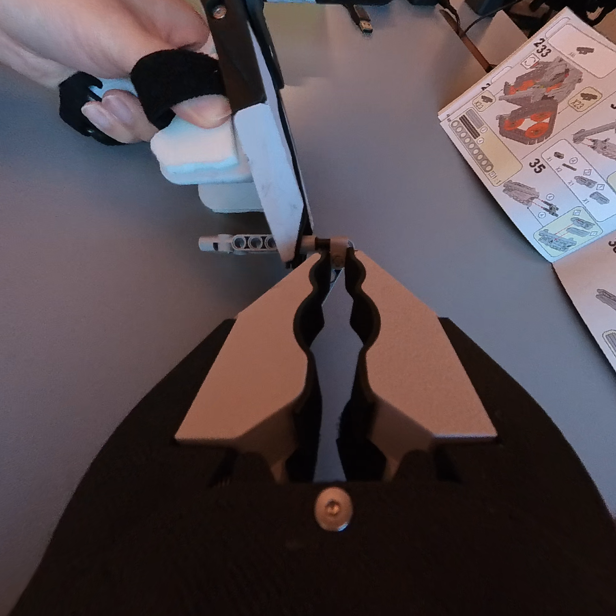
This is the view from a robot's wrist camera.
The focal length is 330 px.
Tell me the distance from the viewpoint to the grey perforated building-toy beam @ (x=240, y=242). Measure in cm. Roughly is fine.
roughly 16 centimeters
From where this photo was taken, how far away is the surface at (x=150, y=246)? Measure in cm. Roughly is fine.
roughly 18 centimeters
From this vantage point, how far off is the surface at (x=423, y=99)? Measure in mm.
roughly 304 millimeters
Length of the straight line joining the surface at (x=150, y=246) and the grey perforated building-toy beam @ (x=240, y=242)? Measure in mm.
roughly 54 millimeters
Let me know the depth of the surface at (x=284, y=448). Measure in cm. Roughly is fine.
roughly 8 centimeters
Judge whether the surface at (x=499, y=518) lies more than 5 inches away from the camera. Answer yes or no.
no
